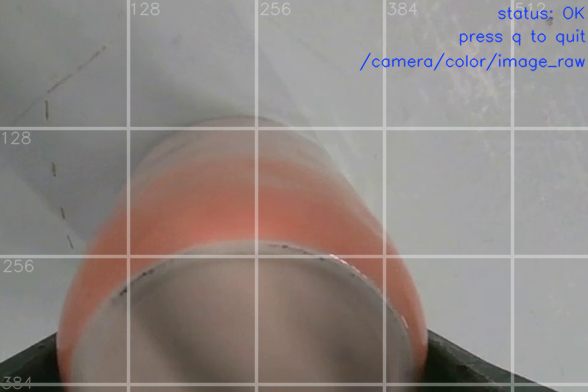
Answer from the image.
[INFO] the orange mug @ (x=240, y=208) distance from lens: 0.099 m
